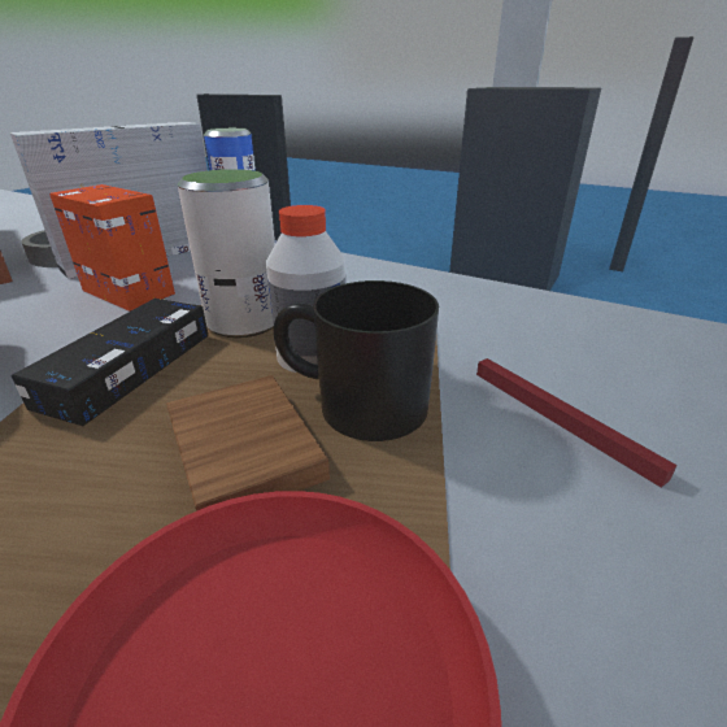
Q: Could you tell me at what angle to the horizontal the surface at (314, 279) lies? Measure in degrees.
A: about 89°
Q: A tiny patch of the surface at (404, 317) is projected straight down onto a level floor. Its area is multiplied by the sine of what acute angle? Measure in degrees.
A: about 1°
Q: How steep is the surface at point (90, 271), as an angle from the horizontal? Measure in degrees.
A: about 90°
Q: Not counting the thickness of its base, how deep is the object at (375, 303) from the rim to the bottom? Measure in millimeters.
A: about 69 mm
